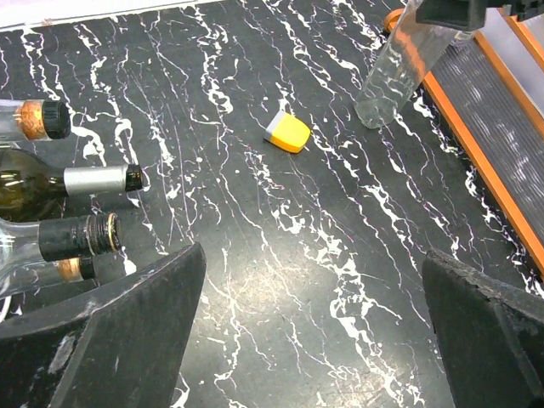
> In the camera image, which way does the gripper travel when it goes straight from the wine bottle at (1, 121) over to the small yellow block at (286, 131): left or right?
Right.
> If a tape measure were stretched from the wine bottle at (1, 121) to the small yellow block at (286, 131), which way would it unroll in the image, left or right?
Right.
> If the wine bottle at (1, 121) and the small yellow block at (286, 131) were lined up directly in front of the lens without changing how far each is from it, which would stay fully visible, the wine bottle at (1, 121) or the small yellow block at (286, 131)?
The wine bottle.
